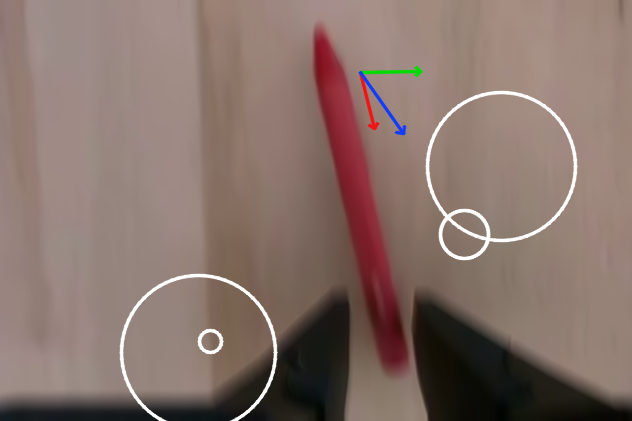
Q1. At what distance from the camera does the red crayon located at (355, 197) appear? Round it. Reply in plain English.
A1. It's about 10cm away.

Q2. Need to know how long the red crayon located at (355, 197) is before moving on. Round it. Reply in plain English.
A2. It comes to about 9cm.

